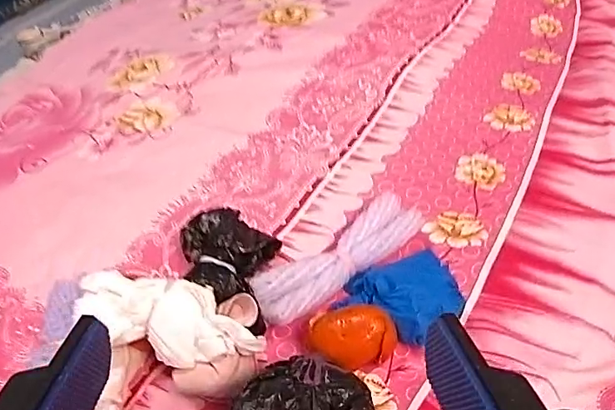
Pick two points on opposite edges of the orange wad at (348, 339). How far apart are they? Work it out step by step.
Actual size: about 6.3 cm
Edges: (307, 348), (396, 330)
Apparent size = sqrt((396 - 307)^2 + (348 - 330)^2) = 91 px
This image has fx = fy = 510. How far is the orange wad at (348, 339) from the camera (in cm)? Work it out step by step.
Distance from the camera = focal length * actual size / apparent size = 510 * 6.3 / 91 = 35.3 cm
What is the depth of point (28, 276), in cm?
49.0
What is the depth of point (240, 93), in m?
0.68
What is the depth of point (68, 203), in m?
0.58
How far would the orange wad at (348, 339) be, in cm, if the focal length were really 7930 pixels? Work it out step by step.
Distance from the camera = focal length * actual size / apparent size = 7930 * 6.3 / 91 = 549.0 cm
